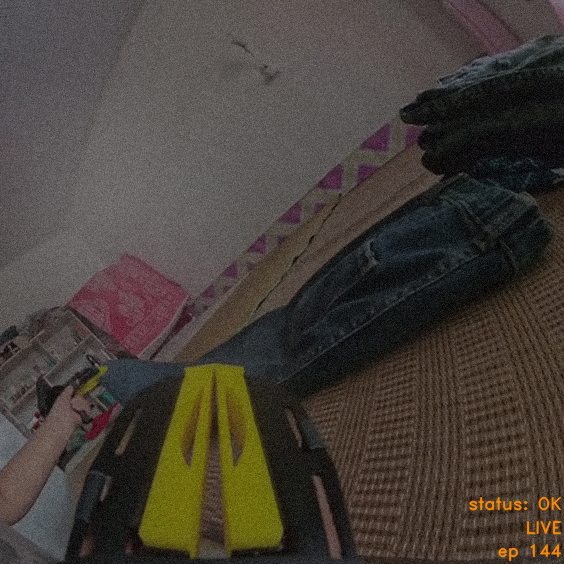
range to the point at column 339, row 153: 2.6 m
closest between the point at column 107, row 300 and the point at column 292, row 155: The point at column 292, row 155
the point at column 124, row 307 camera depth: 3.6 m
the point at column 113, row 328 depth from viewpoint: 3.3 m
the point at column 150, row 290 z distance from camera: 3.9 m
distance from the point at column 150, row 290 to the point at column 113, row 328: 0.8 m
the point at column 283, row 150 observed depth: 2.7 m
